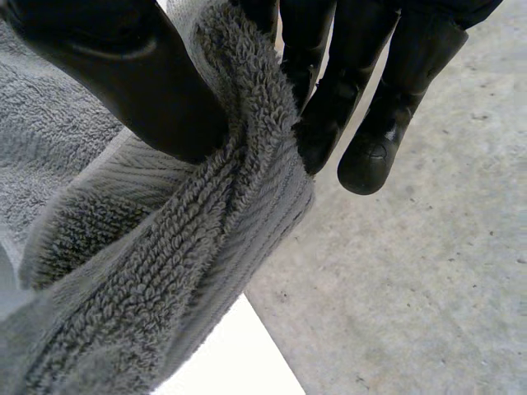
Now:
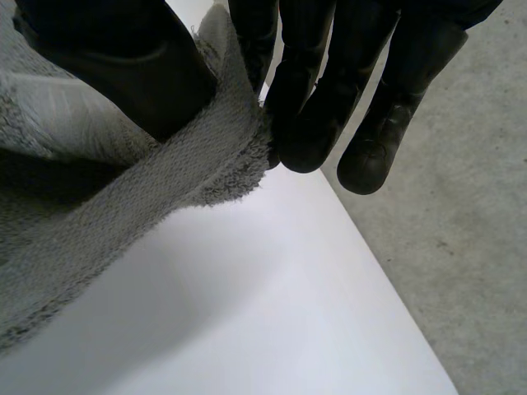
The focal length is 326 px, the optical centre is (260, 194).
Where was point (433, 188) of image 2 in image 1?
[346, 327]
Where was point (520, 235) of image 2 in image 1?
[415, 369]
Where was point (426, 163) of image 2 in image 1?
[337, 305]
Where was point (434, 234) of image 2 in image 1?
[352, 369]
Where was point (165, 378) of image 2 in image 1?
out of view
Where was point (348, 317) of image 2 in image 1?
out of view
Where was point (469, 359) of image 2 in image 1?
out of view
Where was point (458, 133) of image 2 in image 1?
[358, 281]
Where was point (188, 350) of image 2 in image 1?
out of view
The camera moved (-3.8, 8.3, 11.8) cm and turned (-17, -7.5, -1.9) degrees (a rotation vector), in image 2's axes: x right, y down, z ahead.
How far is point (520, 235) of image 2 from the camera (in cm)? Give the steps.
Match in image 1: (415, 369)
Lens distortion: small
Without the rotation = (415, 369) rotated by (17, 7.5, 1.9) degrees = (446, 271)
Parallax in x = 446 - 520 = -74 px
Pixels from centre = 446 - 260 = 186 px
Depth = (focal length * move right - pixels from centre * move ahead) / parallax = (326 * (-3.8) - 186 * 11.8) / (-74) = (-1238.8 - 2194.8) / (-74) = -3433.6 / (-74) = 46.4 cm
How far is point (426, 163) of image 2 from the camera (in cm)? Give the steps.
Match in image 1: (337, 305)
Lens distortion: small
Without the rotation = (337, 305) rotated by (17, 7.5, 1.9) degrees = (376, 209)
Parallax in x = 376 - 426 = -50 px
Pixels from centre = 376 - 260 = 116 px
Depth = (focal length * move right - pixels from centre * move ahead) / parallax = (326 * (-3.8) - 116 * 11.8) / (-50) = (-1238.8 - 1368.8) / (-50) = -2607.6 / (-50) = 52.2 cm
